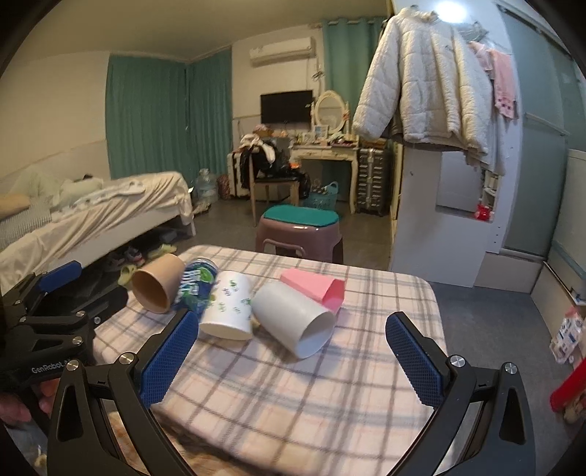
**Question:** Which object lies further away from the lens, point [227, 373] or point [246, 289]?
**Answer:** point [246, 289]

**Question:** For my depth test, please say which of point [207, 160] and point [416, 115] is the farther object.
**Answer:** point [207, 160]

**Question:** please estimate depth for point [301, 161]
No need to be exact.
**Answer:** 2.5 metres

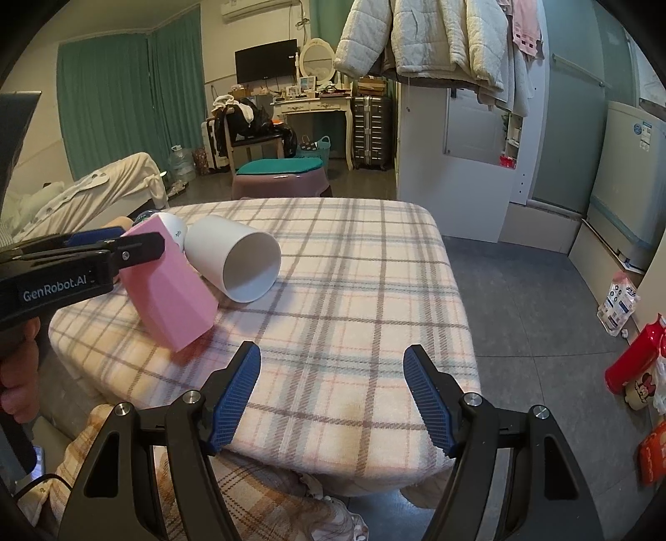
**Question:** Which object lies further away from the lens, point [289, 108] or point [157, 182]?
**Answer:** point [289, 108]

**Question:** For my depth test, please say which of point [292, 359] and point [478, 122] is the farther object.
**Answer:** point [478, 122]

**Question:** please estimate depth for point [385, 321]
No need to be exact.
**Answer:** 0.2 metres

